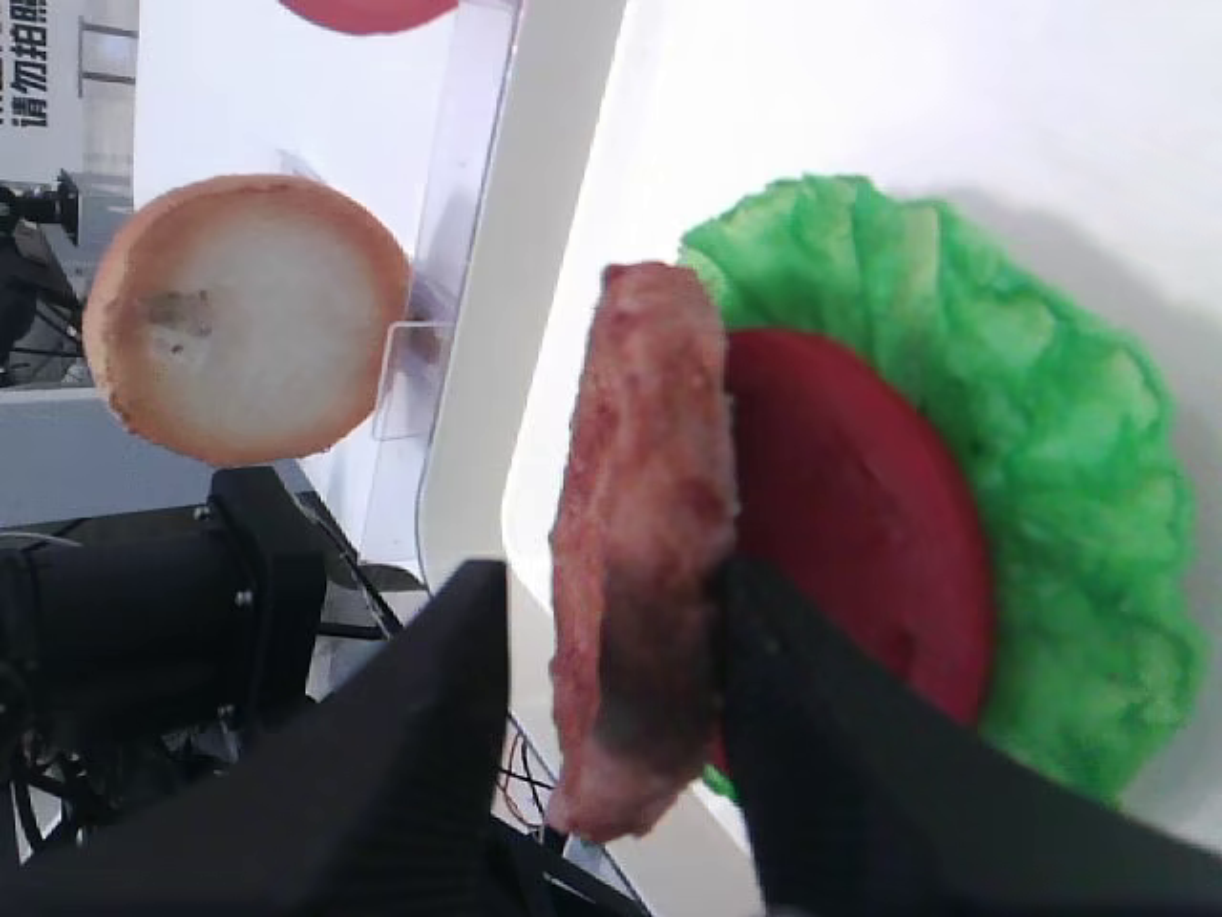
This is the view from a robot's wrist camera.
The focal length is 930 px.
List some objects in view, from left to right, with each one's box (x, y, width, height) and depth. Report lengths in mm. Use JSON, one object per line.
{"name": "green lettuce leaf", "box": [682, 178, 525, 624], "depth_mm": 131}
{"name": "red round object", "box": [726, 329, 269, 395], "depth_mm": 148}

